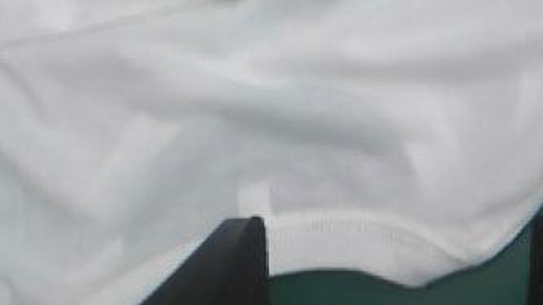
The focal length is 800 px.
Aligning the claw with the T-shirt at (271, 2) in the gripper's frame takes 56 mm to the left and 36 mm down.
